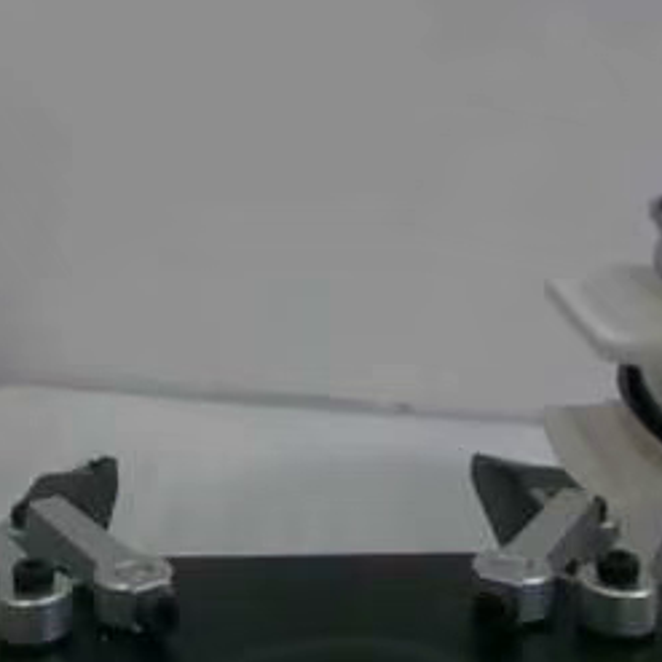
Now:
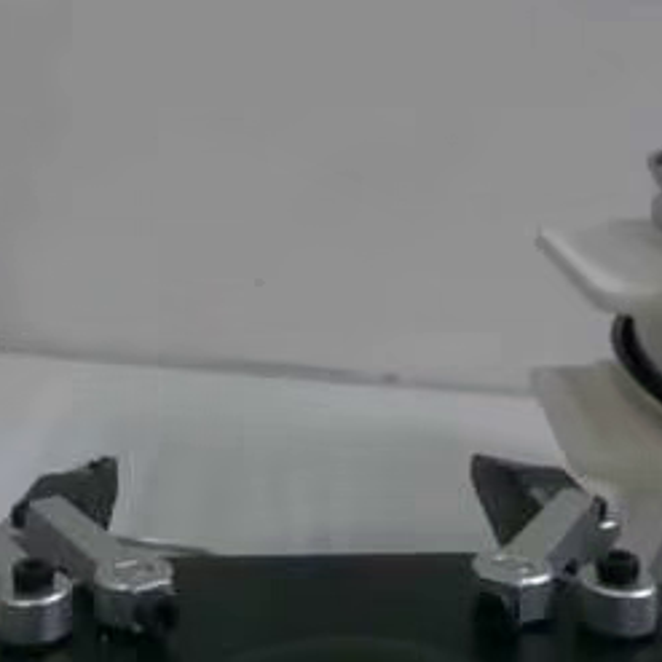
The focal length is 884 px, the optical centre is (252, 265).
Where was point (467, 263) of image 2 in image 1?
[478, 293]
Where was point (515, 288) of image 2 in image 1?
[526, 316]
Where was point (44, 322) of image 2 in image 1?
[63, 355]
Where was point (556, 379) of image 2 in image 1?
[562, 415]
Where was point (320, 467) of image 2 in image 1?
[336, 498]
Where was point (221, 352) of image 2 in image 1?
[237, 382]
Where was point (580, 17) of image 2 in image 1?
[584, 53]
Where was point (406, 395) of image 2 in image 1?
[419, 423]
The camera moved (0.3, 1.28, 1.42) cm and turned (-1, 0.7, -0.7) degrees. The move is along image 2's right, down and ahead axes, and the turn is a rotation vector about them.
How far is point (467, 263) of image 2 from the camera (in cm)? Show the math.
In image 1: (478, 293)
Lens distortion: small
With the camera's turn undone = (478, 293) rotated by (1, -0.7, 0.7) degrees = (466, 280)
Disparity in y = 280 - 263 = 17 px
Pixels from centre = 280 - 265 = 15 px
Depth = (focal length * move down - pixels from centre * move ahead) / disparity = (884 * 1.28 - 15 * 1.42) / 17 = (1131.52 - 21.3) / 17 = 1110.22 / 17 = 65.3 cm
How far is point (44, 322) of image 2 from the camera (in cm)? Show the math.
In image 1: (63, 355)
Lens distortion: small
With the camera's turn undone = (63, 355) rotated by (1, -0.7, 0.7) degrees = (51, 337)
Disparity in y = 337 - 322 = 15 px
Pixels from centre = 337 - 265 = 72 px
Depth = (focal length * move down - pixels from centre * move ahead) / disparity = (884 * 1.28 - 72 * 1.42) / 15 = (1131.52 - 102.24) / 15 = 1029.28 / 15 = 68.6 cm
